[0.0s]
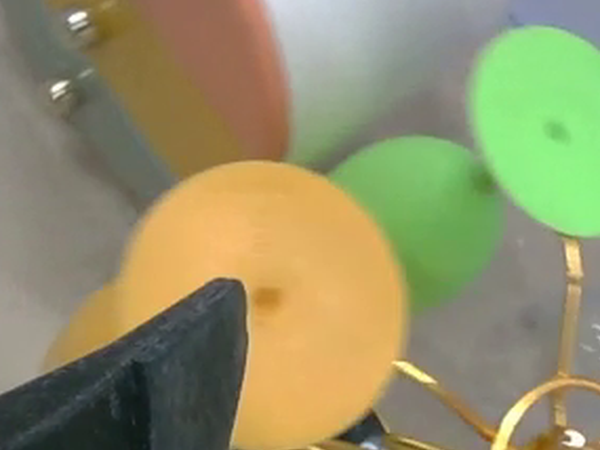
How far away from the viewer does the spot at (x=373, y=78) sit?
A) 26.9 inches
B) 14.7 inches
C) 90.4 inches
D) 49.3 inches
B
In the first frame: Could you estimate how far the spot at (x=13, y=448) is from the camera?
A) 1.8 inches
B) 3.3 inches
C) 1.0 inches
B
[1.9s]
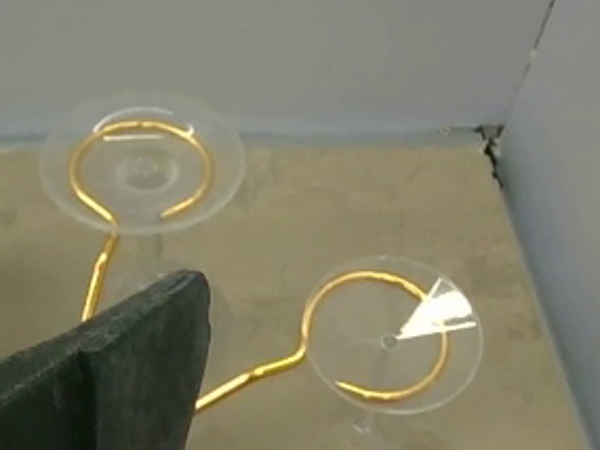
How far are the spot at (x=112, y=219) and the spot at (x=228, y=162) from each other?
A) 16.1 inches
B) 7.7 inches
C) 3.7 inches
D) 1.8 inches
D
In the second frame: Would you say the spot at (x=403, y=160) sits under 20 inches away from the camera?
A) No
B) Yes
A
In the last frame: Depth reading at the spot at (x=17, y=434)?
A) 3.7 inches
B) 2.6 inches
A
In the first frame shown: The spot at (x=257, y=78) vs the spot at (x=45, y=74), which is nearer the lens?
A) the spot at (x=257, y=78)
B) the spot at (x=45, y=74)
A
